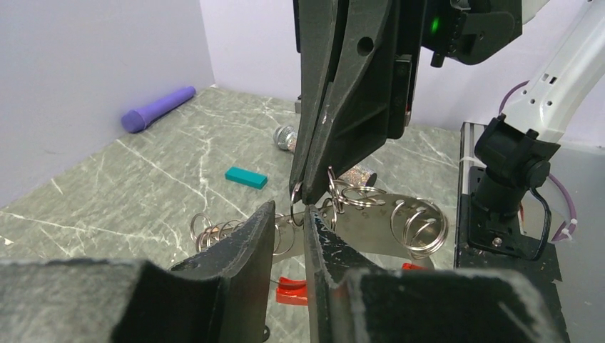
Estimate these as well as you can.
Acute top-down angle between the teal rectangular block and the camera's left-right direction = 25 degrees
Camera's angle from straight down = 52 degrees
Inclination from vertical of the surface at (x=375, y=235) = 15 degrees
